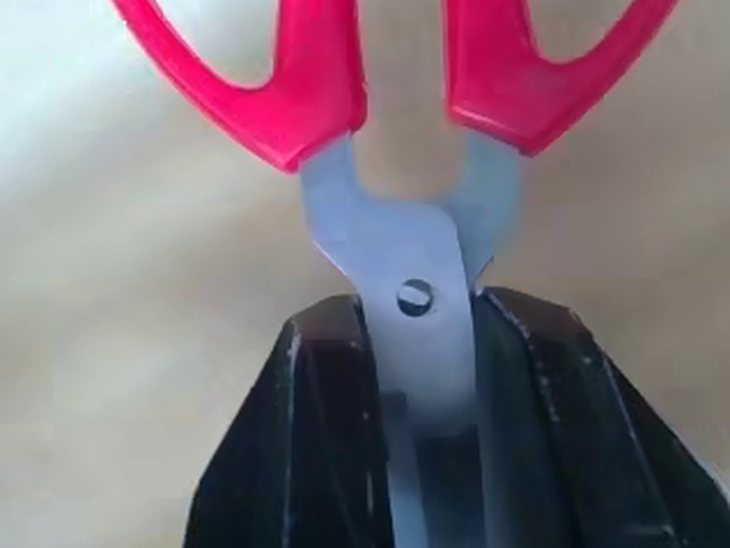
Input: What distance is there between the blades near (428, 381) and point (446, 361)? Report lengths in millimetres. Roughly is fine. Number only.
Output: 3
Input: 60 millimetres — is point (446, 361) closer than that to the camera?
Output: no
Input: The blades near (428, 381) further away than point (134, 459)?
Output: no
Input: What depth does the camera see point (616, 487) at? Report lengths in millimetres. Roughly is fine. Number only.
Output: 70
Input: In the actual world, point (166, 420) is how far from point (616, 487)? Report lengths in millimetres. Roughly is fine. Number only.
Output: 114
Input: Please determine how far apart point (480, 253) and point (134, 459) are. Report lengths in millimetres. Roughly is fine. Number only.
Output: 95
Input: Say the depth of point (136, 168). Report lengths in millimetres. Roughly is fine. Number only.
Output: 188
